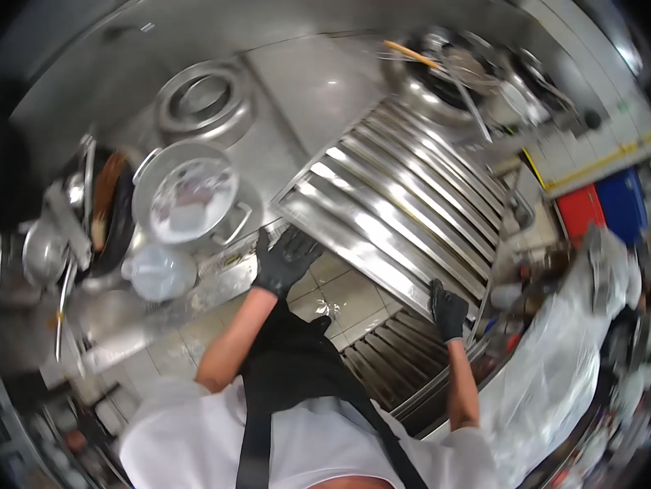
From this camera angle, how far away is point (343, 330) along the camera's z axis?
150.6cm

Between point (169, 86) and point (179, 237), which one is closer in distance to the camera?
point (179, 237)

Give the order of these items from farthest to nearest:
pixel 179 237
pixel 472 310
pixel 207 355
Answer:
pixel 472 310, pixel 179 237, pixel 207 355

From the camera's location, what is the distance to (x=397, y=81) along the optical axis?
0.88 metres

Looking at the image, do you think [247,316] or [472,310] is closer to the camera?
[247,316]

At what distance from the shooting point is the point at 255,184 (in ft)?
2.49

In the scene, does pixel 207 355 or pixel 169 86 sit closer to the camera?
pixel 207 355

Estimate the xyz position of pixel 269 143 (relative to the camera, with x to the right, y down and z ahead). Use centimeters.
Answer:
(-18.5, -33.9, 78.0)

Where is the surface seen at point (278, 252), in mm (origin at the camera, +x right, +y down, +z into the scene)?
(-100, 17, 526)

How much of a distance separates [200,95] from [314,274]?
1127 millimetres

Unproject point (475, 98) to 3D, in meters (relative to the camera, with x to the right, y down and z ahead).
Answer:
(0.684, -0.666, 0.842)

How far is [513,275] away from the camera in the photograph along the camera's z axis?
157.5 cm

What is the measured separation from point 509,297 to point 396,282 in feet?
4.15

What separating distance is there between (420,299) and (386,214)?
0.753 feet

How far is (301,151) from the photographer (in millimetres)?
784

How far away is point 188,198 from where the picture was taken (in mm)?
555

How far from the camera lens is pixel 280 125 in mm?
781

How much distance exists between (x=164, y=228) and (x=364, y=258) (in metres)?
0.51

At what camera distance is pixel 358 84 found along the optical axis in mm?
894

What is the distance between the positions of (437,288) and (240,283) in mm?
518

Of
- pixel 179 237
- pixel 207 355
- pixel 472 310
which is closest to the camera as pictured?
pixel 207 355

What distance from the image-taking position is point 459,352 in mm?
468

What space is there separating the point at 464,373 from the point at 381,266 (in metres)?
0.32
